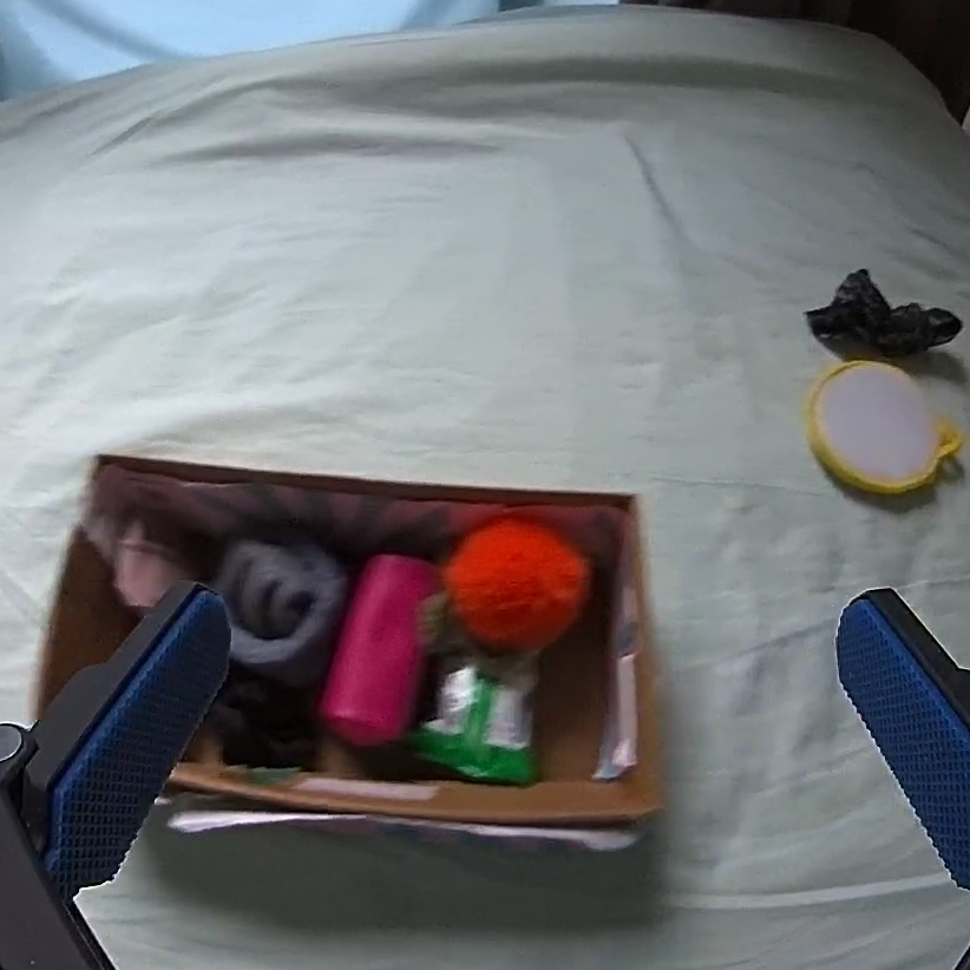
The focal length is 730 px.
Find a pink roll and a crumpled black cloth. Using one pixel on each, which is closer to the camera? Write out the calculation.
Pink roll: pixel (374, 649), depth ≈ 34.9 cm
Crumpled black cloth: pixel (885, 325), depth ≈ 53.0 cm
Depths: 34.9 < 53.0
Closer to the camera: pink roll
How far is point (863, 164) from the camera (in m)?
0.678
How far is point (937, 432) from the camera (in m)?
0.484
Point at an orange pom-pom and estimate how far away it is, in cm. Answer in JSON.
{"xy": [516, 581], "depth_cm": 35.2}
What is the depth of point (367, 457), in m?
0.485
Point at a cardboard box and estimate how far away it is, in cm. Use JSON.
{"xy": [643, 714], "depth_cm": 31.2}
